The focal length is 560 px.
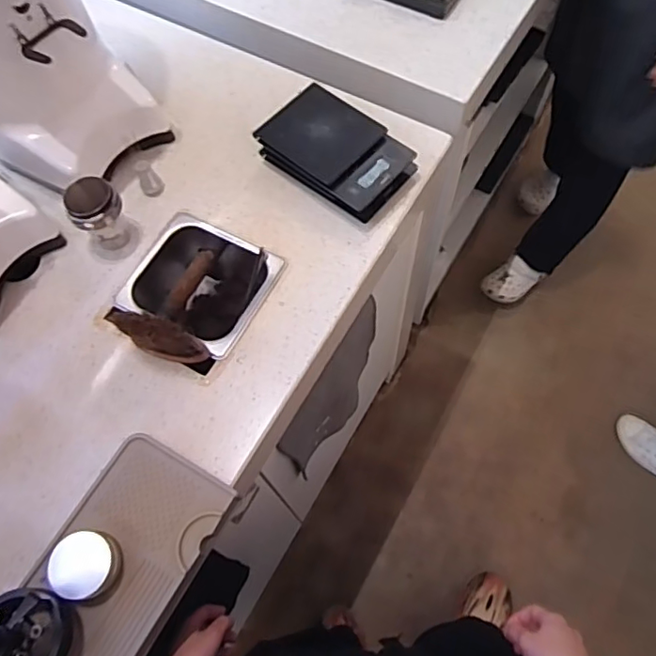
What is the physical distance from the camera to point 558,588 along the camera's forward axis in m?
1.234

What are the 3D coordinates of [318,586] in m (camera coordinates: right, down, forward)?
(-0.022, 0.571, 1.237)

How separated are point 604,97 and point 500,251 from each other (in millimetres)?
506

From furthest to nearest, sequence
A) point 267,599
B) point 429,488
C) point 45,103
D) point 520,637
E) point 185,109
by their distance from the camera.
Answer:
point 429,488, point 267,599, point 185,109, point 45,103, point 520,637

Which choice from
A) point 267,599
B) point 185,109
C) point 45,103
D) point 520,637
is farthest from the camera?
point 267,599

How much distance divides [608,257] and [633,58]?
23.55 inches

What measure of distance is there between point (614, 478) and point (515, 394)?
0.946 feet

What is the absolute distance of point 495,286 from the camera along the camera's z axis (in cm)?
144.7

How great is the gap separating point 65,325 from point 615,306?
1348 mm

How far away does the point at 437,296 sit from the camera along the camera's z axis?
4.939 ft

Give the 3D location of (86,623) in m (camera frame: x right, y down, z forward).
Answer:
(-0.238, 0.292, 0.553)

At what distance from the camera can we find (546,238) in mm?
1409

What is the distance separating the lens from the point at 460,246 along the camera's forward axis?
153.3 cm

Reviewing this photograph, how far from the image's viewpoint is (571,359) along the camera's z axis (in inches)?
57.55

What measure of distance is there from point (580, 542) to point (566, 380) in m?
0.394

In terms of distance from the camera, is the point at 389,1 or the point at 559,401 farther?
the point at 559,401

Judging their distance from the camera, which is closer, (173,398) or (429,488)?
(173,398)

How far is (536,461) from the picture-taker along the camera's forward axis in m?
1.346

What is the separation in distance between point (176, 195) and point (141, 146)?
76 mm

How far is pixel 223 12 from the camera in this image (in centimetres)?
91.9

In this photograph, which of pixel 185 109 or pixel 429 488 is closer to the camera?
pixel 185 109

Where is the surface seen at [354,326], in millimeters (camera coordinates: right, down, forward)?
(37, -2, 776)

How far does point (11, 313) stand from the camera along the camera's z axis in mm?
713
